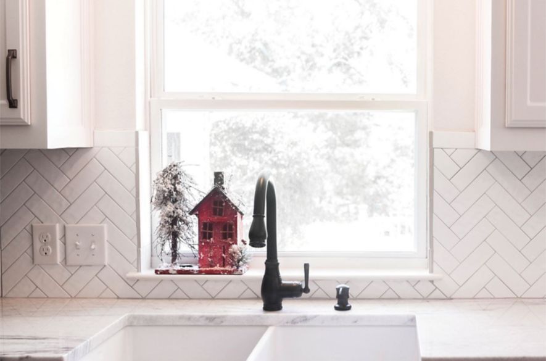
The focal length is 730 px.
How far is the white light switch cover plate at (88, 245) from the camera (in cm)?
239.1
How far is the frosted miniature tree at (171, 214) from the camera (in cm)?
235.7
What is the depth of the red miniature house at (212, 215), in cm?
234.8
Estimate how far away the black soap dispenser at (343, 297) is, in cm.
220.3
